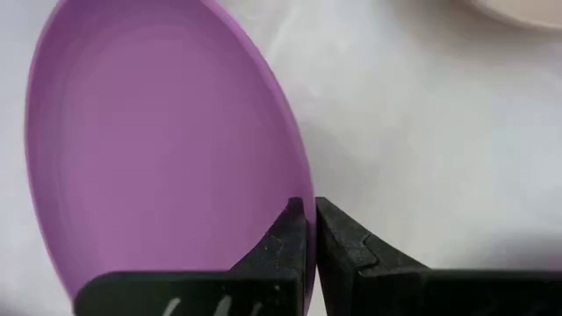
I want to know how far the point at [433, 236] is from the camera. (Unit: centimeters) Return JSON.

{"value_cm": 19.9}

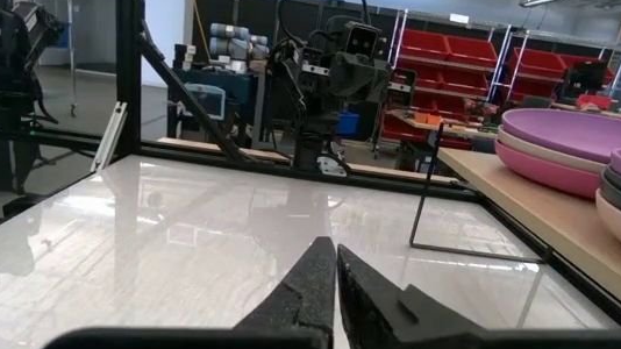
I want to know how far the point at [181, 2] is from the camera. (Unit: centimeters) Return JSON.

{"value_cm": 428.8}

